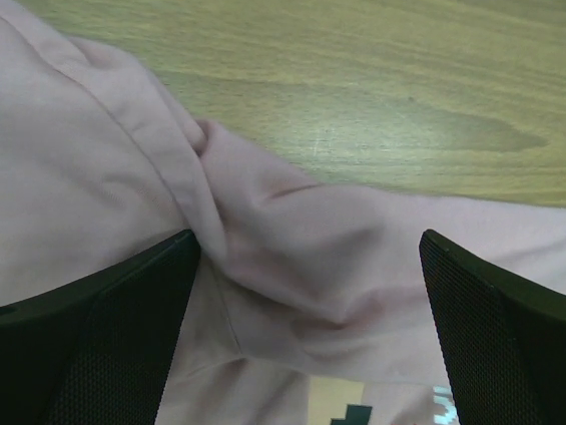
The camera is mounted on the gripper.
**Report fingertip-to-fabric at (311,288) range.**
The fabric is 2.9 cm away.

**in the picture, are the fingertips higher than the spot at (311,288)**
Yes.

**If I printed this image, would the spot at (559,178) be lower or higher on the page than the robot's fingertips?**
The spot at (559,178) is higher in the image.

